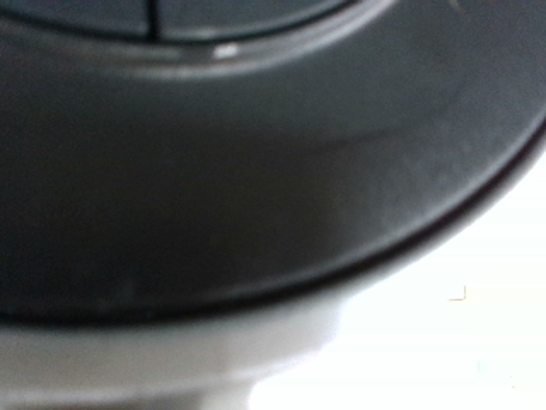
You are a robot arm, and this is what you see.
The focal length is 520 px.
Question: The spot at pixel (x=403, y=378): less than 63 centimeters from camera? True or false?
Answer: True.

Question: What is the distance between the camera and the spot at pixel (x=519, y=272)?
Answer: 41.7 centimeters.

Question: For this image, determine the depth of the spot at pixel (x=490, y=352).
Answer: 40.0 centimeters.

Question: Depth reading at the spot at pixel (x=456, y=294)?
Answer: 39.8 centimeters.

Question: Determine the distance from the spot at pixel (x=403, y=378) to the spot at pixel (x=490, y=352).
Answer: 7.6 centimeters.

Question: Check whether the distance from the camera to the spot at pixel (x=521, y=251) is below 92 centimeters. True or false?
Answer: True.

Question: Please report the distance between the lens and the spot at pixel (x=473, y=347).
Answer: 39.6 centimeters.

